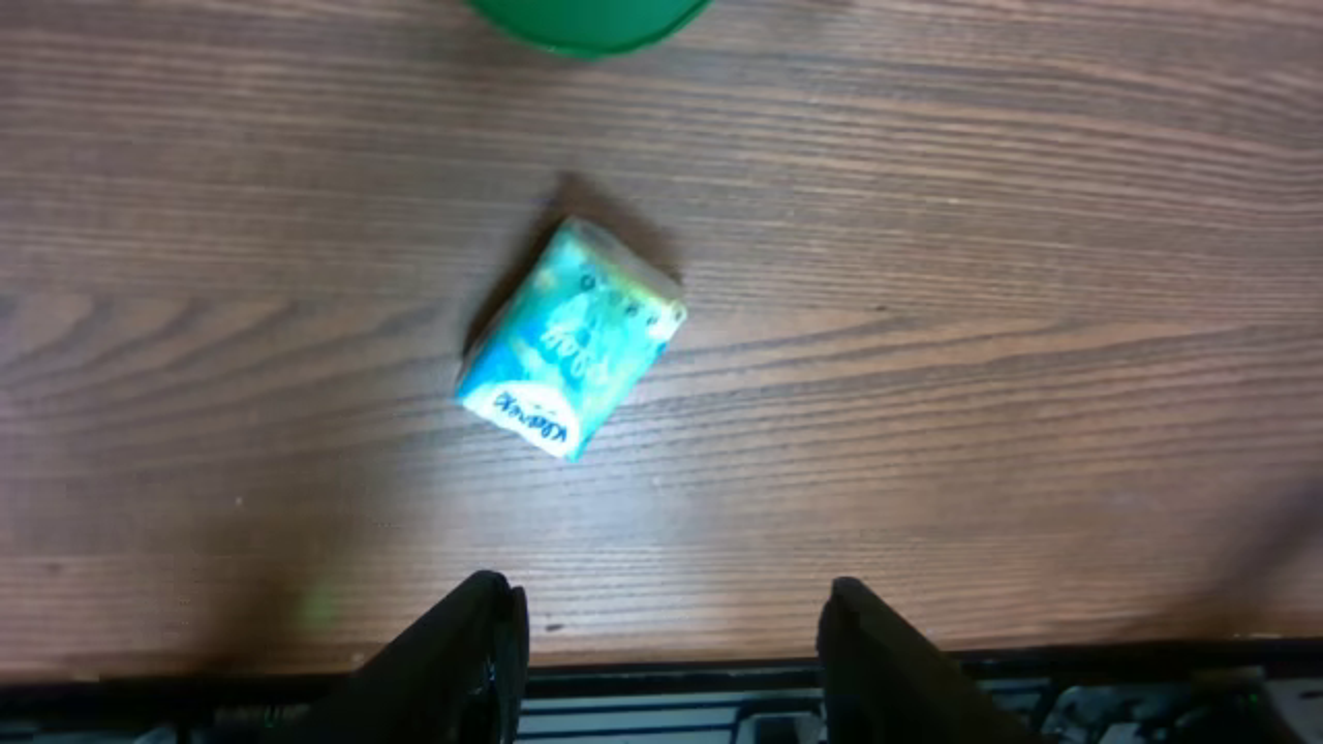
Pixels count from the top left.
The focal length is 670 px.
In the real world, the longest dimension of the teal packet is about 75 millimeters.
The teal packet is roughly 50 millimeters across.
